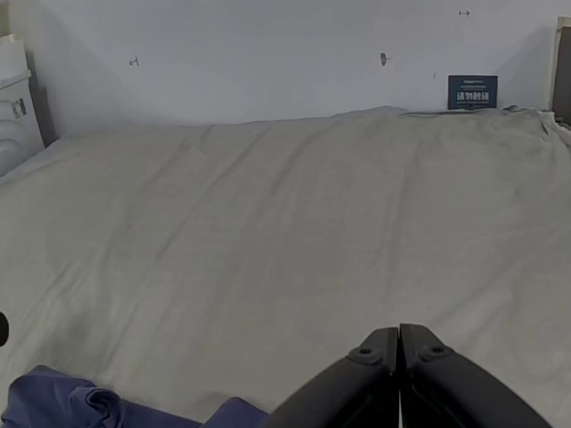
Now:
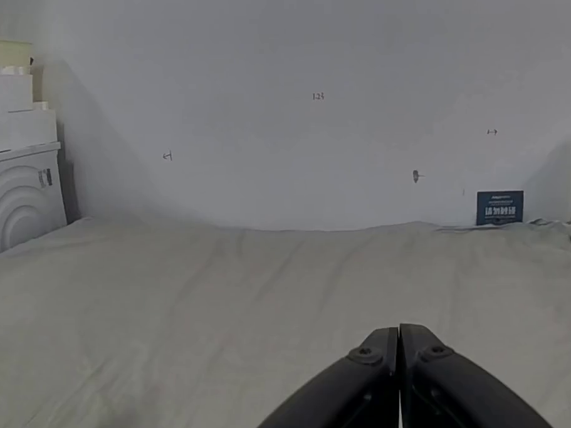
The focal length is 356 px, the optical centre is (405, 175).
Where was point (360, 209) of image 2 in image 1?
[327, 95]
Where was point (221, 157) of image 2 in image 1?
[186, 55]
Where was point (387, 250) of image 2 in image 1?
[350, 134]
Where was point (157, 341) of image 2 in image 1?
[114, 238]
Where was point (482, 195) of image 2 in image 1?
[453, 79]
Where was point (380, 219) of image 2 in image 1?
[348, 104]
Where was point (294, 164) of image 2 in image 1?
[258, 54]
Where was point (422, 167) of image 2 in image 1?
[389, 50]
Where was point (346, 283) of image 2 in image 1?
[302, 166]
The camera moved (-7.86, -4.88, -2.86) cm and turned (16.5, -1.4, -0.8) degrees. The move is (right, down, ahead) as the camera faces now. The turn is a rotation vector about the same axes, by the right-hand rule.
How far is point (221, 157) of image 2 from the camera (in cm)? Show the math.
Match in image 1: (186, 55)
Lens distortion: too large to triangulate
Depth by eye ≈ 122.7 cm
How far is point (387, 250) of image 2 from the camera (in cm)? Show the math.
Match in image 1: (350, 134)
Lens distortion: small
With the camera's turn undone = (350, 134) rotated by (-16.5, 1.4, 0.8) degrees = (358, 237)
Disparity in x = 358 − 387 = -29 px
Pixels from centre = 358 − 405 = -47 px
Depth = (focal length × move right − pixels from centre × move ahead) / disparity = (356 × (-7.86) − (-47) × (-2.86)) / (-29) = (-2798.16 − 134.42) / (-29) = -2932.58 / (-29) = 101.1 cm
